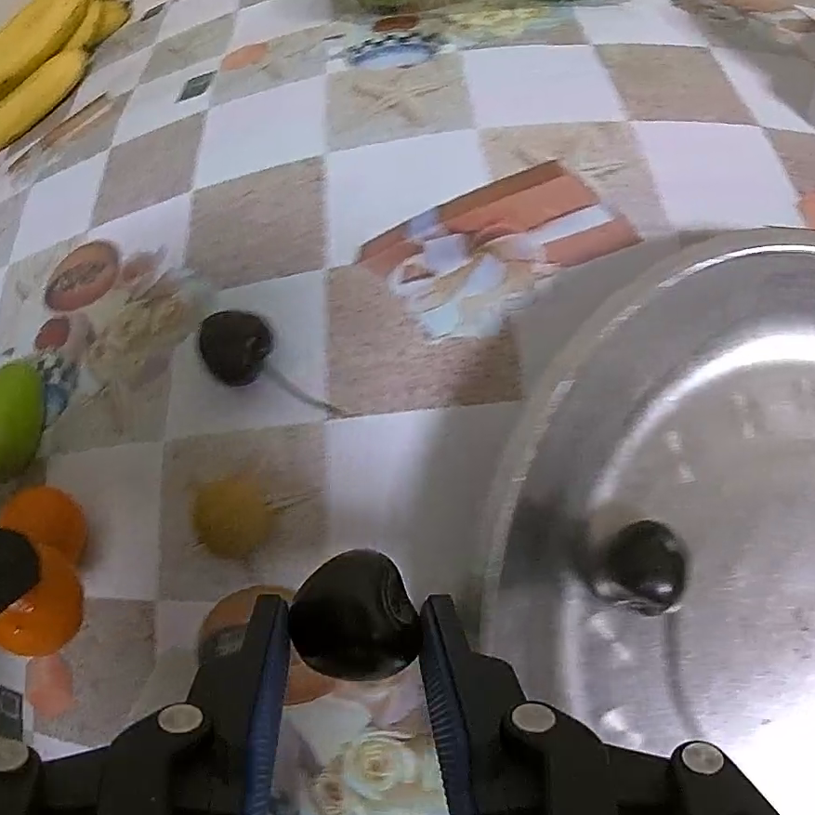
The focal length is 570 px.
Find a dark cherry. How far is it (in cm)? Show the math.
Pixel: (352, 622)
Edges: (325, 562), (377, 679)
Apparent span = √((377 − 325)² + (679 − 562)²) = 128 px
Actual span ≈ 2.7 cm
Depth = focal length × actual span / apparent span = 570 × 2.7 / 128 = 12.0 cm
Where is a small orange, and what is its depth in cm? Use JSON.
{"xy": [43, 617], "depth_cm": 14.6}
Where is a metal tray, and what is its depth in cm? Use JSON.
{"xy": [792, 400], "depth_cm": 14.6}
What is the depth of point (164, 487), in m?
0.21
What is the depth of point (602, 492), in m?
0.16
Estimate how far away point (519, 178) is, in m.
0.20
